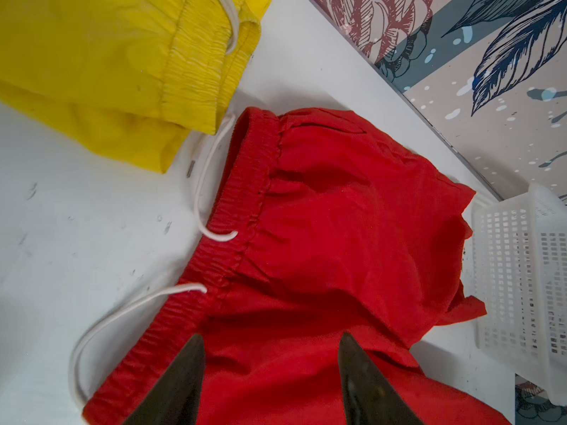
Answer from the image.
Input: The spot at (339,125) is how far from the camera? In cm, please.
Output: 28.4
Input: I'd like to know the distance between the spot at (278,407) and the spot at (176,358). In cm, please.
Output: 18.5
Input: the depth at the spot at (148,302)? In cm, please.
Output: 20.5
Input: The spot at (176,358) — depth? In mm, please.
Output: 78
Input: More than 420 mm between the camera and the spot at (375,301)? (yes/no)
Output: no
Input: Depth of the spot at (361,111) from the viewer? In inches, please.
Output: 15.3
